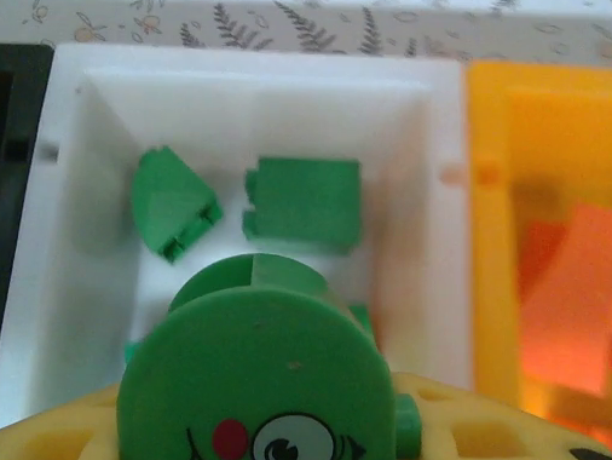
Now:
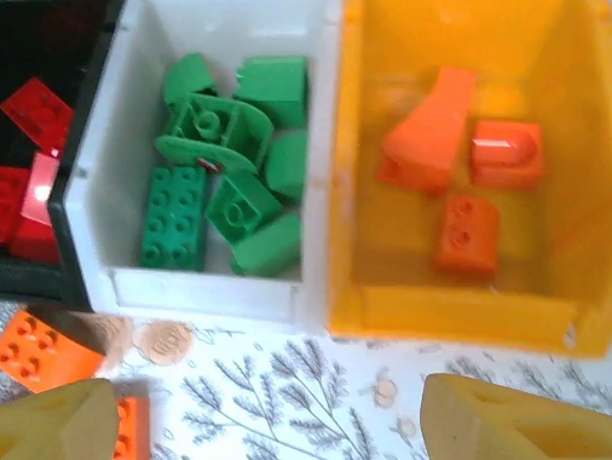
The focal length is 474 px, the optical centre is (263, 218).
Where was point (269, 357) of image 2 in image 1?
out of view
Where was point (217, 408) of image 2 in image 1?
out of view
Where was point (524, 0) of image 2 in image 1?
out of view
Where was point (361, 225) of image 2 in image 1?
hidden
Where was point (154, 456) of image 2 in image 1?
out of view
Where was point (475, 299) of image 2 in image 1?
out of view
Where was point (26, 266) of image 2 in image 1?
out of view
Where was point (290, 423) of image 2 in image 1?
out of view
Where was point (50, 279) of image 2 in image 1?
out of view
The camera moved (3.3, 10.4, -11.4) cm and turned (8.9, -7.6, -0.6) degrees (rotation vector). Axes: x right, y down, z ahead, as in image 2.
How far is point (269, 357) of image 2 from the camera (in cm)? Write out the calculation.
In image 1: out of view, so can't triangulate
Depth by eye ≈ 25.2 cm
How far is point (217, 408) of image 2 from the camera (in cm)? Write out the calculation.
In image 1: out of view, so can't triangulate
Depth by eye ≈ 24.6 cm
